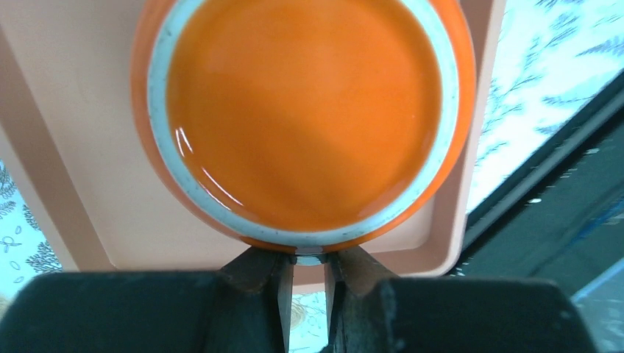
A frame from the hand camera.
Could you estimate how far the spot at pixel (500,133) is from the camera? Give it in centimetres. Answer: Estimated at 20.7 cm.
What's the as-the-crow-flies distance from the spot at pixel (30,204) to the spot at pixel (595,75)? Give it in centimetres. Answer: approx 32.7 cm
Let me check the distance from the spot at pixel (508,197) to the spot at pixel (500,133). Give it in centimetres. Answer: Looks like 5.4 cm.
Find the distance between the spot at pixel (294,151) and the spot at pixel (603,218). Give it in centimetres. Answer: That's roughly 29.1 cm.
